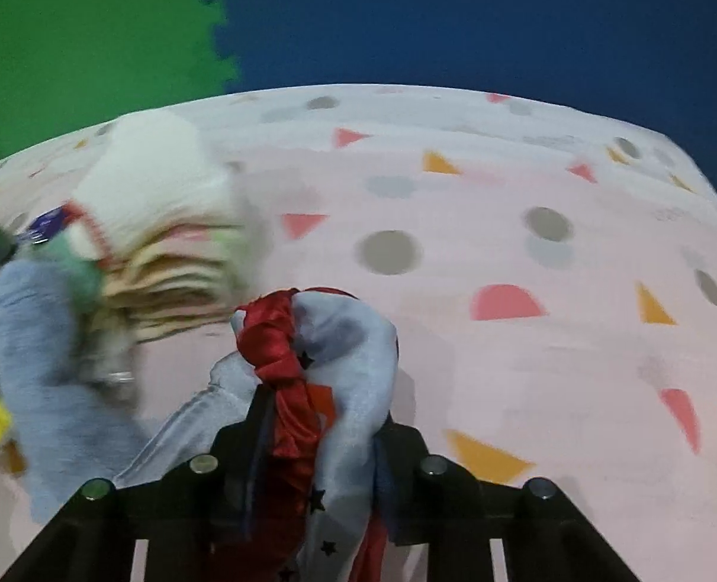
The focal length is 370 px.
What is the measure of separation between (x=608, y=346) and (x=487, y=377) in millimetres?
67

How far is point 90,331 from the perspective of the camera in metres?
0.129

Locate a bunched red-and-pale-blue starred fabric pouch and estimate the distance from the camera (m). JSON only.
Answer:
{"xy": [324, 362], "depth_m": 0.106}

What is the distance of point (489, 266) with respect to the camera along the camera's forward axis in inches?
6.79

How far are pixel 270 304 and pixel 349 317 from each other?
2.5cm

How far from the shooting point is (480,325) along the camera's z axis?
151 mm

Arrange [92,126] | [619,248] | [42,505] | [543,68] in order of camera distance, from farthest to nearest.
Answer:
1. [92,126]
2. [543,68]
3. [619,248]
4. [42,505]

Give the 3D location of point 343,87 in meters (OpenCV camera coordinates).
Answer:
(-0.010, -0.205, 0.326)

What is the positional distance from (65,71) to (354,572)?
605 millimetres

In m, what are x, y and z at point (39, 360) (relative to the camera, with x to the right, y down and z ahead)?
(-0.106, 0.023, 0.085)

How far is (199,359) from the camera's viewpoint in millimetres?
145

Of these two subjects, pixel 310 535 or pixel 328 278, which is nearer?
pixel 310 535

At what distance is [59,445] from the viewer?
0.079m

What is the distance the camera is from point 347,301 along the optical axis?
0.111 metres

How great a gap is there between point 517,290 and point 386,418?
10.0cm

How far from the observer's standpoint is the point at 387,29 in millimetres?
292

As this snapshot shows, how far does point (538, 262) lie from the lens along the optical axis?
173mm

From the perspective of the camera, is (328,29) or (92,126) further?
(92,126)
